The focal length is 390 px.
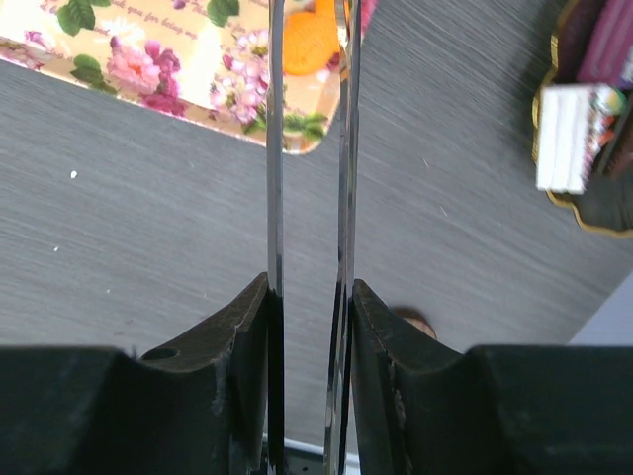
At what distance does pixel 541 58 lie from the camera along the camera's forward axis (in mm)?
297

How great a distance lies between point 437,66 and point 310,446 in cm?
40.0

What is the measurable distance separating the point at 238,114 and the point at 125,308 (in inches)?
7.33

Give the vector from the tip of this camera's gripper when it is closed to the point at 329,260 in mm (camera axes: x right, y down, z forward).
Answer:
(13, 3, 188)

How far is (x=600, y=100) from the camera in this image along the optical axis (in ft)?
0.806

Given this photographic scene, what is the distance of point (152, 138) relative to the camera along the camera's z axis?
271 millimetres

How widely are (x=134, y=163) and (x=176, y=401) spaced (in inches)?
10.46

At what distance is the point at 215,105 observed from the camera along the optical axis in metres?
0.267

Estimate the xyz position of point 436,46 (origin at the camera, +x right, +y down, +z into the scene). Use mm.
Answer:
(86, -139, 280)

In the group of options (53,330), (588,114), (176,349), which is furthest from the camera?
(53,330)

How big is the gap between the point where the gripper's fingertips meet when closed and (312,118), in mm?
169

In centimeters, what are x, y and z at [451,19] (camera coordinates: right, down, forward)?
(9.5, -15.5, 27.4)

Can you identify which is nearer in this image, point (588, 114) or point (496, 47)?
point (588, 114)

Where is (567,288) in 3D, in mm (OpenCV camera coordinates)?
(261, 54, 401)

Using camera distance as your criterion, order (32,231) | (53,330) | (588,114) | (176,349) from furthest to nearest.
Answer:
(53,330)
(32,231)
(588,114)
(176,349)

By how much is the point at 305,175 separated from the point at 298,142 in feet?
0.099

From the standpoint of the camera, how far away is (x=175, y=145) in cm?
27.6

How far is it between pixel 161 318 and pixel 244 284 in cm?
7.7

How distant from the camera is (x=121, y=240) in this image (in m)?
0.297

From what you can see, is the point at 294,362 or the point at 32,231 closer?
the point at 32,231

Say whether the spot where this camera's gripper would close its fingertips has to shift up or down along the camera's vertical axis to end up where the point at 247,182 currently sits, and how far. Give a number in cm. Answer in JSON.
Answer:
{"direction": "up", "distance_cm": 6.0}

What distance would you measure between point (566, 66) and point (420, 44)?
0.341ft

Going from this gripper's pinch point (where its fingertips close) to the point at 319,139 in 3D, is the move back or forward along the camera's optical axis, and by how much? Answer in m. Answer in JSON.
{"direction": "forward", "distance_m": 0.125}

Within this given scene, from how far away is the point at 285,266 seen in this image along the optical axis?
1.090 ft

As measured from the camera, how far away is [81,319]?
0.318 m

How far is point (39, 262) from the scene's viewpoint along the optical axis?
293 mm

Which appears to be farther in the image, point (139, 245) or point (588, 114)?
point (139, 245)
